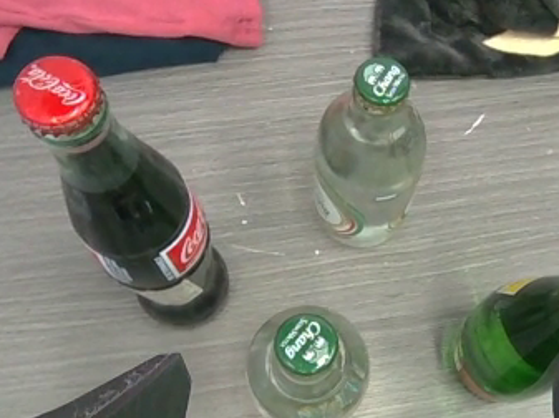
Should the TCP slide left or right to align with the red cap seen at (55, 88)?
left
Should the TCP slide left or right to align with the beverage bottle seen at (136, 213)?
left
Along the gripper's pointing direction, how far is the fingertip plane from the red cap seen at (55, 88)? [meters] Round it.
0.10 meters
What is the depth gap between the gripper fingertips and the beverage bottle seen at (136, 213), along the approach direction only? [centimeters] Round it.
12 centimeters
